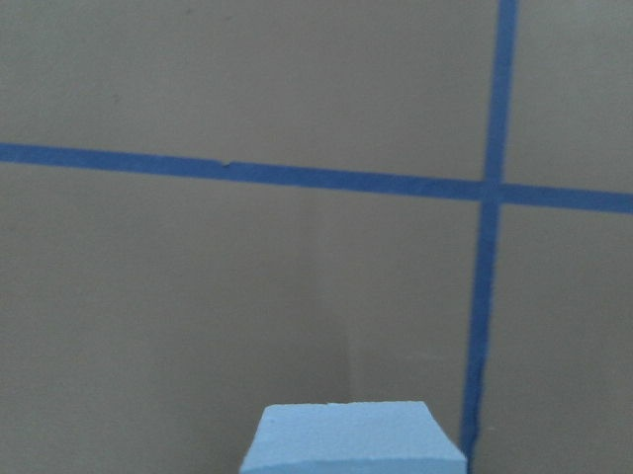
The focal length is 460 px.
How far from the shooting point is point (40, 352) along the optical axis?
0.22 meters

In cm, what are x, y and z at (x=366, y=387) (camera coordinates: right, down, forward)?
(2.3, 6.9, 21.2)

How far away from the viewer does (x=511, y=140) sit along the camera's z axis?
0.726ft

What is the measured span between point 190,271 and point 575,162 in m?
0.19

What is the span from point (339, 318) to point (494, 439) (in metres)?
0.09

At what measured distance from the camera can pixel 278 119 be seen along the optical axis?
22.5 centimetres

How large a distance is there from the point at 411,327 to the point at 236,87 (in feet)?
0.47

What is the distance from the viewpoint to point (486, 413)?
0.21 meters

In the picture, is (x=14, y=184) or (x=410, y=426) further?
(x=14, y=184)

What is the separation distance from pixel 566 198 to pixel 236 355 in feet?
0.57

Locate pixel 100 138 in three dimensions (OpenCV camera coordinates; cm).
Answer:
(-10.7, -5.0, 22.7)

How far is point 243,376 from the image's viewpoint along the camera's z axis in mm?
214

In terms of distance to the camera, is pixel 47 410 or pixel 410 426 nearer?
pixel 410 426

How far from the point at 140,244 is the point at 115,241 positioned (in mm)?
13

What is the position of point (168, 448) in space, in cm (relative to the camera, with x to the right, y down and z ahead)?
(-6.9, 9.7, 21.2)

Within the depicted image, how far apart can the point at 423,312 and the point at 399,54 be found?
126 mm

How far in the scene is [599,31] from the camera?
22.5 cm

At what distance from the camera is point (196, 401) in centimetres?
21.4

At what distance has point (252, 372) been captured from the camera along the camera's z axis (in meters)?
0.21

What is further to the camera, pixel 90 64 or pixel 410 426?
pixel 90 64

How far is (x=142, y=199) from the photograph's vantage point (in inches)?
8.79
